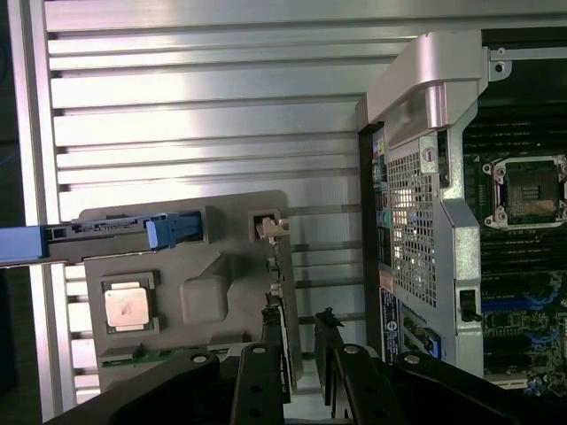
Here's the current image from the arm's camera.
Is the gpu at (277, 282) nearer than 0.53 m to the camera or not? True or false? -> True.
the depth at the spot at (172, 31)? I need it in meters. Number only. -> 0.367
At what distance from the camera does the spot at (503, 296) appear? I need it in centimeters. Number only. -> 36.6
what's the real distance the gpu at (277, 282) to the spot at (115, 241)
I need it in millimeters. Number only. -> 140
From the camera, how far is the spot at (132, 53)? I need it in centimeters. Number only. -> 36.7
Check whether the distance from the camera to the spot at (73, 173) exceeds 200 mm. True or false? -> True.
